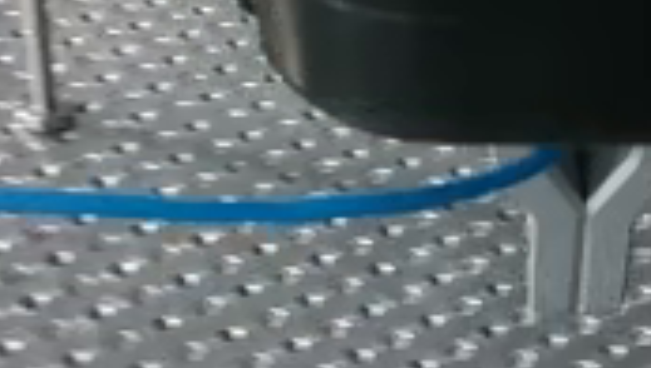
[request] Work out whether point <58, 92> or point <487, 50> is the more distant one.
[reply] My answer is point <58, 92>.
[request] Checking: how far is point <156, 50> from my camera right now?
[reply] Its depth is about 47.9 centimetres.
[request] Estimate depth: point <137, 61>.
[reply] Somewhere near 47.2 centimetres.
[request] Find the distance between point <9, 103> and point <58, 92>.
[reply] Straight line: 1.8 centimetres.
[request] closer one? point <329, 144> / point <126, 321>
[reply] Point <126, 321> is closer.
